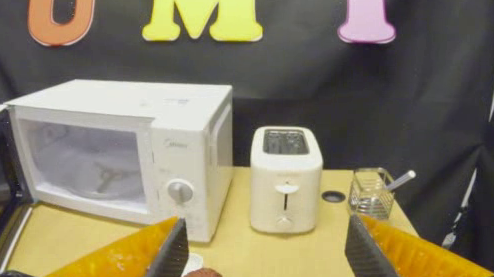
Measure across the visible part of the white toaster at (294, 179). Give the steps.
True size ≈ 12.4 cm
Endpoints: (251, 179), (320, 180)
Apparent size = sqrt((320 - 251)^2 + (180 - 179)^2) = 69 px
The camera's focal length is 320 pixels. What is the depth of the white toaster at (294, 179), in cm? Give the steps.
Distance from the camera = focal length * true size / apparent size = 320 * 12.4 / 69 = 57.5 cm
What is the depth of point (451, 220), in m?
0.904
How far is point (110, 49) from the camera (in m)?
0.919
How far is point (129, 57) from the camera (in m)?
0.923
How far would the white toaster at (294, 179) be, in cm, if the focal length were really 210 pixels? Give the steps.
Distance from the camera = focal length * true size / apparent size = 210 * 12.4 / 69 = 37.7 cm
